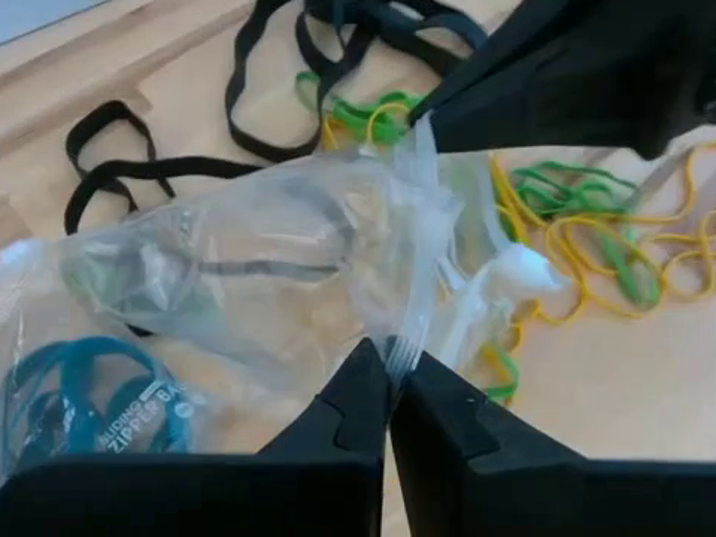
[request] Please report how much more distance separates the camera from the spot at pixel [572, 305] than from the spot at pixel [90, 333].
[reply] Approximately 1.4 in
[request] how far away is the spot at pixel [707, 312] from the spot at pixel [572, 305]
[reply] Approximately 3.0 in
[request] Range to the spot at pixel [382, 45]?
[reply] Approximately 13.3 in
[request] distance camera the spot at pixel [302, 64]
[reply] Approximately 12.7 in
